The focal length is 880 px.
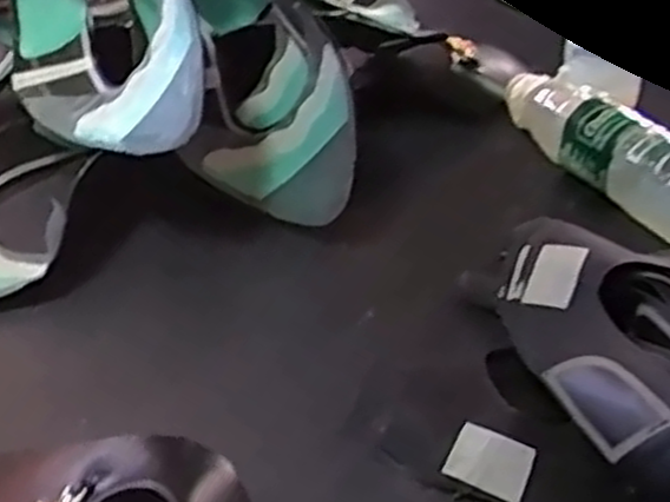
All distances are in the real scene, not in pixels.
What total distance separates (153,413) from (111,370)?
0.044m

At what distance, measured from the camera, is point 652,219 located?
0.642m

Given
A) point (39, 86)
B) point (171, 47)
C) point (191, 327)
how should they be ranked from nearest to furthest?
point (191, 327) → point (171, 47) → point (39, 86)

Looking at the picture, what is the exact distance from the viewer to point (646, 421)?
1.508 ft

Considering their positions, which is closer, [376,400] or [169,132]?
[376,400]

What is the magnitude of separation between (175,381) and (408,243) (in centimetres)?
23.5

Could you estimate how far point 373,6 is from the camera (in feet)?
2.937

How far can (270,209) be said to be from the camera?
2.162 ft

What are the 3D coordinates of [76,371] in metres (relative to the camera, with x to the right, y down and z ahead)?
(-0.160, 0.075, 0.547)

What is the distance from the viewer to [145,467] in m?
0.474

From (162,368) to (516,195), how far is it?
1.007 ft

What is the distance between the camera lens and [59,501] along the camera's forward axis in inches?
18.16

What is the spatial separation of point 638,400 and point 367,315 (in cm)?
18.8

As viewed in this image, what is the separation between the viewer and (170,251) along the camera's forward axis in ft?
2.052

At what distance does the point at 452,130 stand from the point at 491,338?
0.258 m

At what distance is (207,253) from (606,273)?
0.889 ft

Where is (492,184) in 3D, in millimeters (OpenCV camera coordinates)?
(125, -53, 700)

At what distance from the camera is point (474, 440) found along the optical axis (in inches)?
18.97

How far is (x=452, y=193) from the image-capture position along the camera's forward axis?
2.312 feet

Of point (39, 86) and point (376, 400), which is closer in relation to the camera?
point (376, 400)

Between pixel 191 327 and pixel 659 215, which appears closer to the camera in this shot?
pixel 191 327

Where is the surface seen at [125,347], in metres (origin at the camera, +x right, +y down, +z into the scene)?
(-0.132, 0.061, 0.558)

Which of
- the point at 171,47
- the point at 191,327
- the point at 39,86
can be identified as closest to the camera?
the point at 191,327
